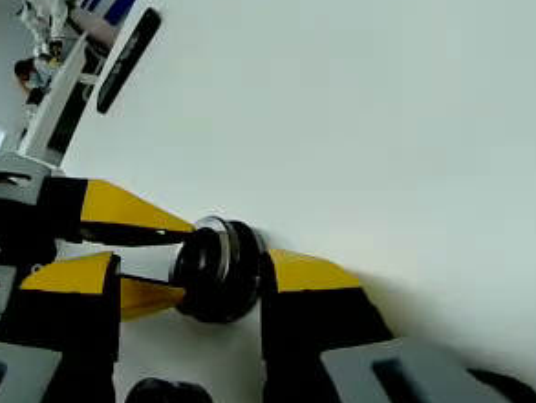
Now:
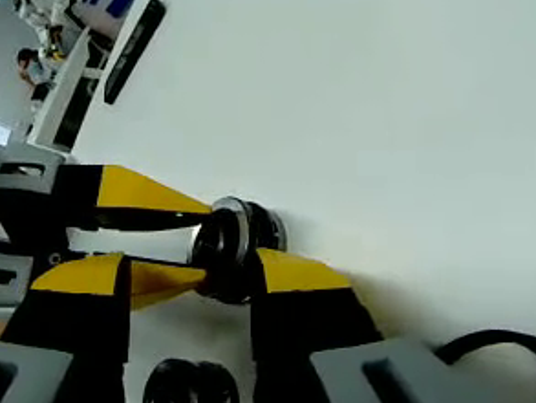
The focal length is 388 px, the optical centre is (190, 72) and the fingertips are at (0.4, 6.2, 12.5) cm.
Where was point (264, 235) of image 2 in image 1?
[245, 254]
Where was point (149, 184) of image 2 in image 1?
[132, 200]
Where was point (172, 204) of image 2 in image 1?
[155, 221]
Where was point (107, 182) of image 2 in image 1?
[91, 196]
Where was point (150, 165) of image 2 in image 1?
[137, 179]
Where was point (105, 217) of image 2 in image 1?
[88, 230]
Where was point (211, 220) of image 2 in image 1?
[193, 239]
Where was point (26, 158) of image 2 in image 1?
[14, 168]
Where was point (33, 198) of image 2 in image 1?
[19, 208]
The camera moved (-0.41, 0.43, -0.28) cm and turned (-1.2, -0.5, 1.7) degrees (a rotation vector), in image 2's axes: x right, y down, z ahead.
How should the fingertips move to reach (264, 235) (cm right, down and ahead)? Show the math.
Match in image 1: (245, 254)
Lens distortion: too large to triangulate
Depth: about 13.0 cm
Right of the camera: about 2.7 cm
Down from the camera: about 5.9 cm
From the fingertips = (right, down, depth) - fingertips = (2.7, 5.9, 13.0) - (0.4, 6.2, 12.5) = (2.3, -0.3, 0.5) cm
Between the fingers? maybe
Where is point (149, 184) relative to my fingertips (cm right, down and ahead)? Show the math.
Match in image 1: (132, 200)
Lens distortion: too large to triangulate
Depth: about 15.5 cm
Right of the camera = (x - centre x) * depth / focal length = (149 - 190) * 15.5 / 388 = -1.6 cm
Down from the camera = (y - centre y) * depth / focal length = (184 - 72) * 15.5 / 388 = 4.5 cm
From the fingertips = (right, down, depth) - fingertips = (-1.6, 4.5, 15.5) - (0.4, 6.2, 12.5) = (-2.0, -1.7, 3.0) cm
Between the fingers? no
